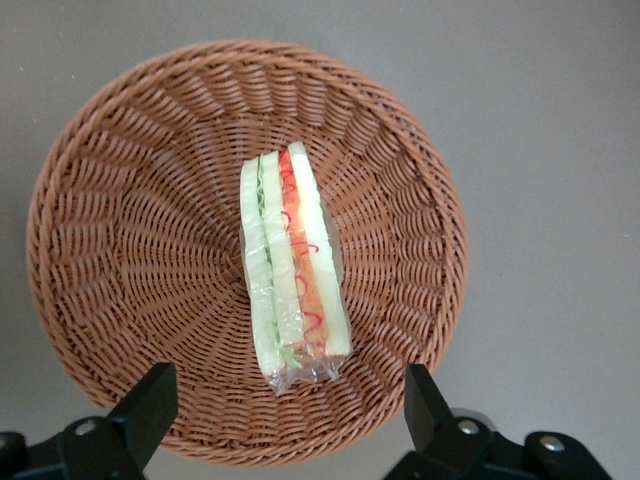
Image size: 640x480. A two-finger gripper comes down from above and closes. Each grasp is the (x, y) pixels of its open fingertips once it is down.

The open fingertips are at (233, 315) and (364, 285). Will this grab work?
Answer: Yes

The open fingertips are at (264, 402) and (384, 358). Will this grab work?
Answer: No

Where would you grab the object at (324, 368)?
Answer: [[226, 277], [349, 240]]

